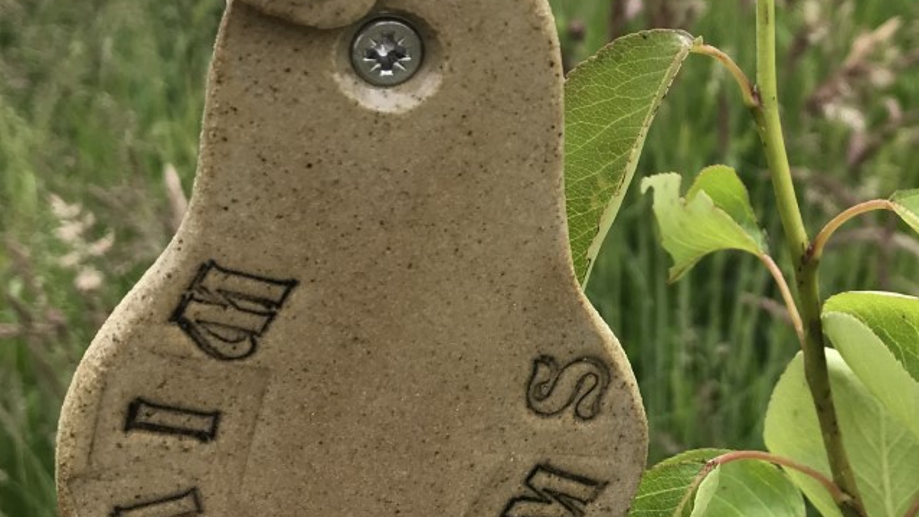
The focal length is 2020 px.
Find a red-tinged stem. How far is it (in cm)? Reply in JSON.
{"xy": [782, 465], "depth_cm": 32.1}
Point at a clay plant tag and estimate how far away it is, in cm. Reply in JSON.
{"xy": [353, 297], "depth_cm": 25.0}
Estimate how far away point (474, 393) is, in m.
0.259
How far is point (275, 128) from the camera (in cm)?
24.2
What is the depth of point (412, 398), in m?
0.257
